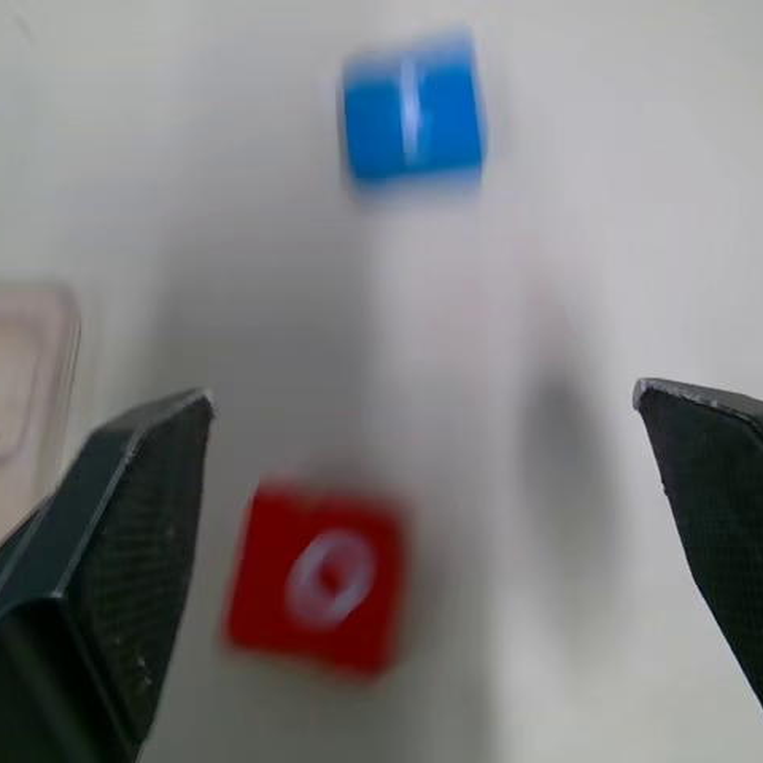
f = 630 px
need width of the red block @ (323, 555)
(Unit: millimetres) Looks like 30 millimetres.
